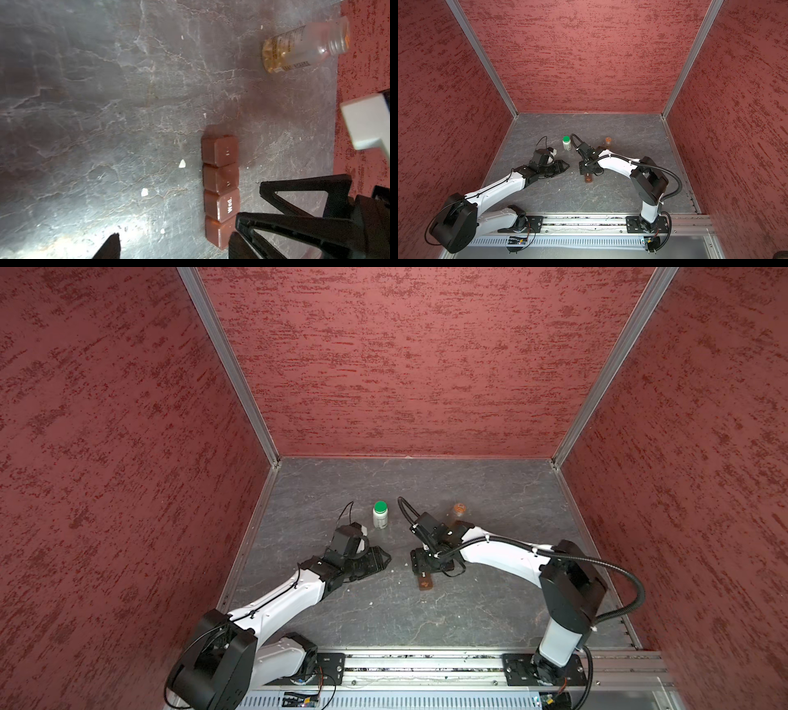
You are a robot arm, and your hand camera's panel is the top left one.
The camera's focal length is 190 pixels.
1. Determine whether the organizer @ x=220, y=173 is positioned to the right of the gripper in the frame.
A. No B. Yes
B
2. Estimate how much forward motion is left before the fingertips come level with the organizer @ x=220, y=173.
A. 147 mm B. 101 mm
B
